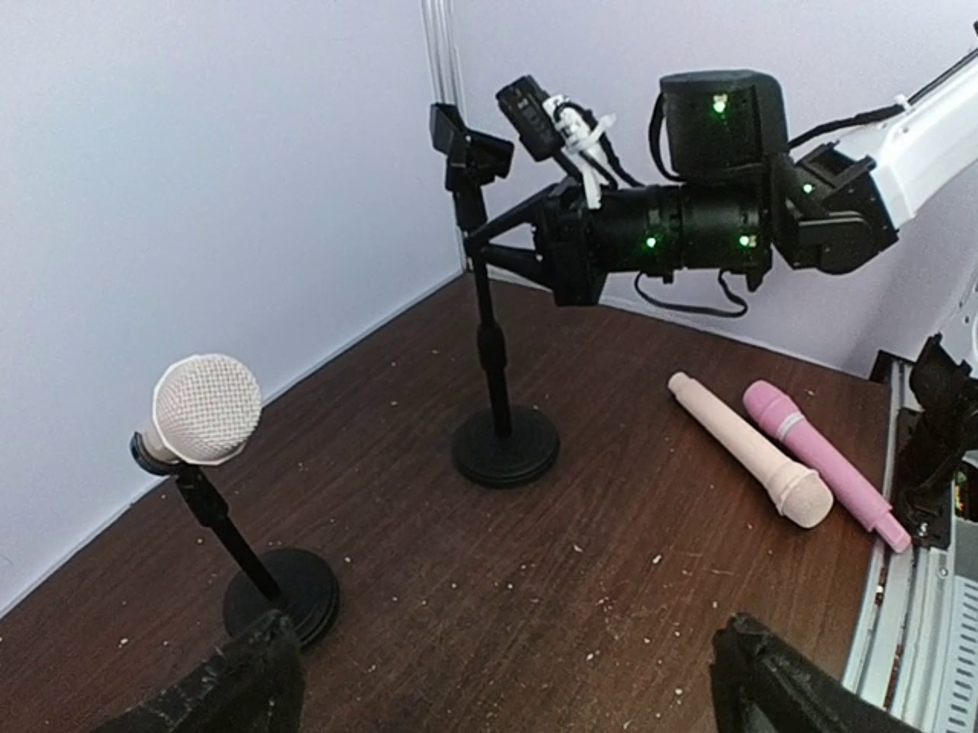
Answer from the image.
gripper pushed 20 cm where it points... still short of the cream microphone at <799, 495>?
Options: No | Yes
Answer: Yes
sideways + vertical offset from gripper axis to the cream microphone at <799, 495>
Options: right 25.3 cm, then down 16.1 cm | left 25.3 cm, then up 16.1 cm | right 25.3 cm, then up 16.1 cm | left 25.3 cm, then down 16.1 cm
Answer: right 25.3 cm, then down 16.1 cm
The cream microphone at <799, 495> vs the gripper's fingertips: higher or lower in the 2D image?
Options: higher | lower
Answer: higher
